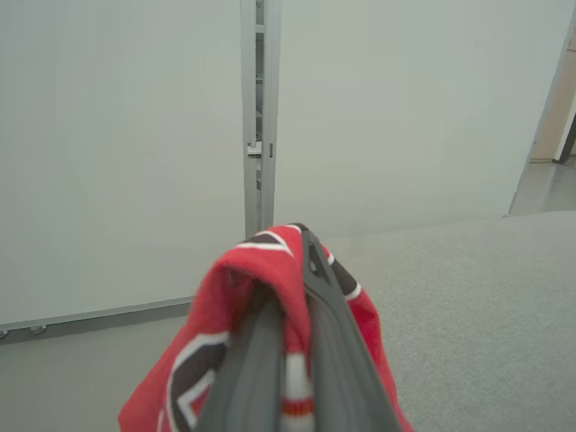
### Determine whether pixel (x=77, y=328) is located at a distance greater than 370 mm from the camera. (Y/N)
Y

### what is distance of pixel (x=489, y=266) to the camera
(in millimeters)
493 mm

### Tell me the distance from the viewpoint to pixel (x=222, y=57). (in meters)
0.647 m

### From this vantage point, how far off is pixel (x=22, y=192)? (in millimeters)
613 mm

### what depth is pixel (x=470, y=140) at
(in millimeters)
955 mm

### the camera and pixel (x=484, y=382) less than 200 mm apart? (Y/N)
N

